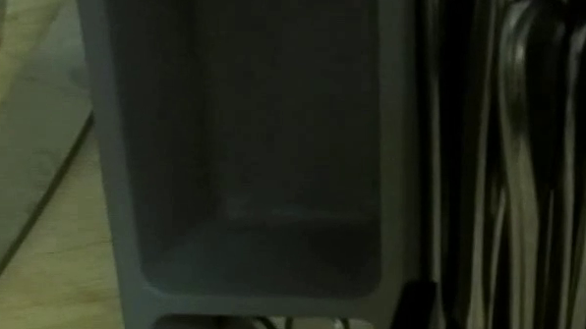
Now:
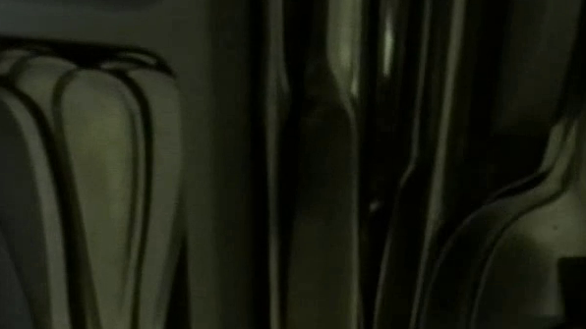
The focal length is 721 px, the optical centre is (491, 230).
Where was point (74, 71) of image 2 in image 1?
[299, 305]
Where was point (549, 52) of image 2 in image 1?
out of view
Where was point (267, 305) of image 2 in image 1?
out of view
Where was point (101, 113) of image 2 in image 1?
out of view
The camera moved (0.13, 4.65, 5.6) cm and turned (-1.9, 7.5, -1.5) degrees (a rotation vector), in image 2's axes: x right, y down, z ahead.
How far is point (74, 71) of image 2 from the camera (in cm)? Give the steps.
Same point in image 1: (299, 305)
Lens distortion: small
With the camera's turn undone = (299, 305) rotated by (1.9, -7.5, 1.5) degrees = (193, 277)
Parallax in y = 277 − 71 = 206 px
Pixels from centre = 277 − 230 = 47 px
Depth = (focal length × move down − pixels from centre × move ahead) ÷ parallax = (721 × 4.65 − 47 × 5.6) ÷ 206 = (3352.65 − 263.2) ÷ 206 = 3089.45 ÷ 206 = 15.0 cm
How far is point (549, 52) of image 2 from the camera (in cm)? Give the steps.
Same point in image 1: out of view, so can't triangulate
Estimated depth ≈ 14.1 cm
